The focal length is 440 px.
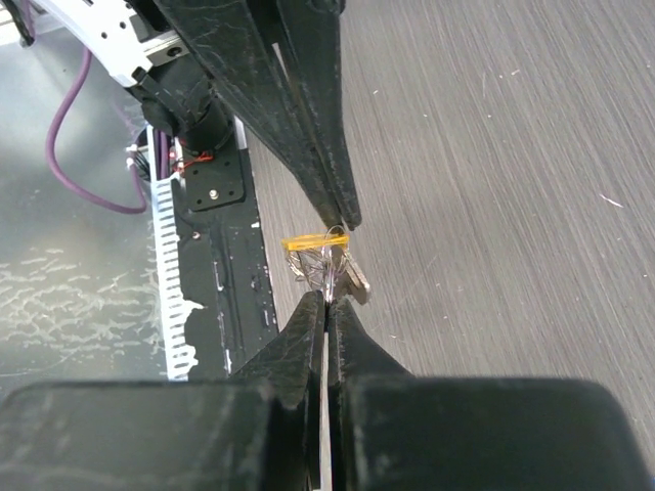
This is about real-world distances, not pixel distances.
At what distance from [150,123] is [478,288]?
0.379 m

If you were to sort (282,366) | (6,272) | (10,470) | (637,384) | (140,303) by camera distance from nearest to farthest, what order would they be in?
(10,470)
(282,366)
(637,384)
(140,303)
(6,272)

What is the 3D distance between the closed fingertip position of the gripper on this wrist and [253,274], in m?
0.358

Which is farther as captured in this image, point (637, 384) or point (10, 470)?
point (637, 384)

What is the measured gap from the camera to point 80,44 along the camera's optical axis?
0.643 meters

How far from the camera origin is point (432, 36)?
0.554 meters

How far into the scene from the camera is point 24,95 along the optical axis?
632 millimetres

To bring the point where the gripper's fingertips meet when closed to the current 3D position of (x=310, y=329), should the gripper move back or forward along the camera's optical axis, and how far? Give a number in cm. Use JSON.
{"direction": "back", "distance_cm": 4.2}

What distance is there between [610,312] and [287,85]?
0.429m

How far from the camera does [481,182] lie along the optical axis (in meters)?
0.486

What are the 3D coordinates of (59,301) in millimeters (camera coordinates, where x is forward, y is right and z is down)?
(523, -315, 66)

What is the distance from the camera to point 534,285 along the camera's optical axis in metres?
0.444

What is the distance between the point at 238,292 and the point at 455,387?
1.554ft

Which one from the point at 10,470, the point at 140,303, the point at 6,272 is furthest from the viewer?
the point at 6,272

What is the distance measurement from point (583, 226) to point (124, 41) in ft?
1.568

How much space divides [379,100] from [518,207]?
0.680 ft

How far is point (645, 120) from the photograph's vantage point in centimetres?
47.7

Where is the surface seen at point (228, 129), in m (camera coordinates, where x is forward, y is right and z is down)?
(0.539, -0.119, -0.140)

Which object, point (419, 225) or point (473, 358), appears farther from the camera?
point (419, 225)

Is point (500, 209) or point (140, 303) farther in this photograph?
point (140, 303)

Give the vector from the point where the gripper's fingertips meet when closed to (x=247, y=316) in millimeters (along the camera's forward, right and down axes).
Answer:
(334, -87, 58)

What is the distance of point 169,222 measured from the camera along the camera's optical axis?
1.745ft

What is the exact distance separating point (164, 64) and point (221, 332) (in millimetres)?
274

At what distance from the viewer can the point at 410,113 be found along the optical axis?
52.6cm

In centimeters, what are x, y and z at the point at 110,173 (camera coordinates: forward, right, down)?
(57.1, -27.8, -9.2)

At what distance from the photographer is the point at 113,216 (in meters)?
0.548

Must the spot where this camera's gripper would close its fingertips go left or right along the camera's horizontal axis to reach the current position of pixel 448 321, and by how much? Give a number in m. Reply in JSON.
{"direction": "right", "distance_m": 0.124}
